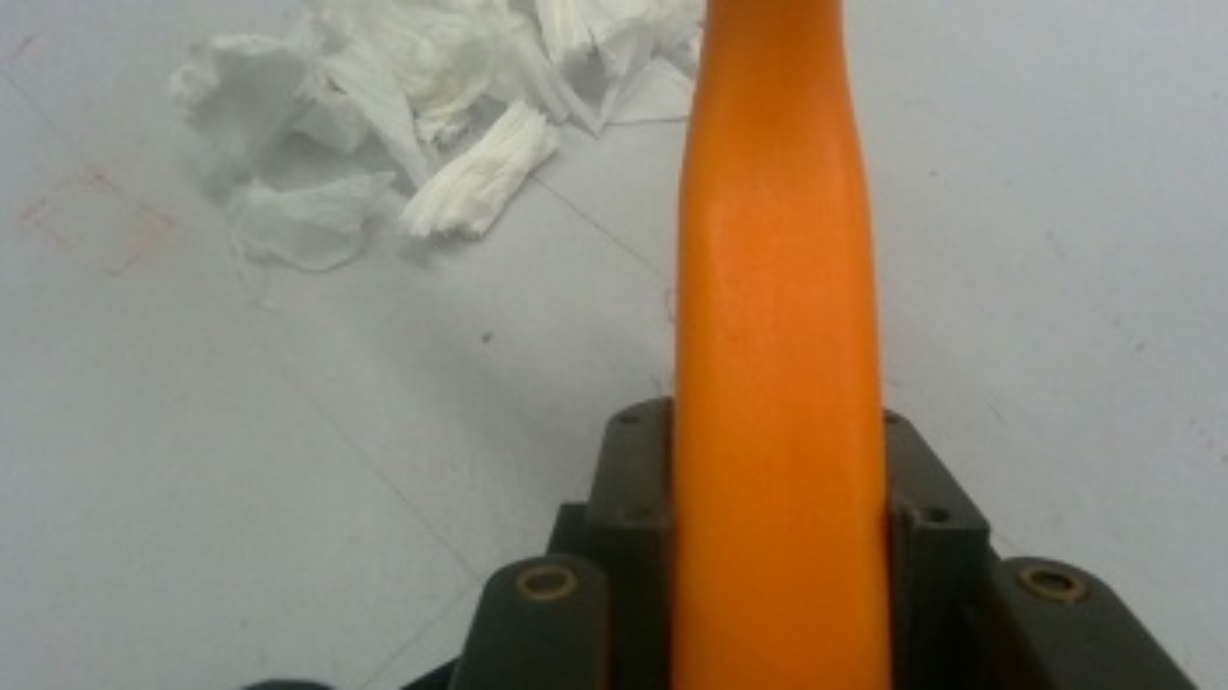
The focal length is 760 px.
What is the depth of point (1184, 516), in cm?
18.5
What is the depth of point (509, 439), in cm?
19.7
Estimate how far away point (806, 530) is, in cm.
7.9
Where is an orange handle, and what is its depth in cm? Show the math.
Position in the image: (781, 674)
Opposite edges: (676, 420), (879, 420)
Apparent size = 879 - 676 = 203 px
Physical size ≈ 2.2 cm
Distance from the camera = focal length · physical size / apparent size = 760 · 2.2 / 203 = 8.2 cm
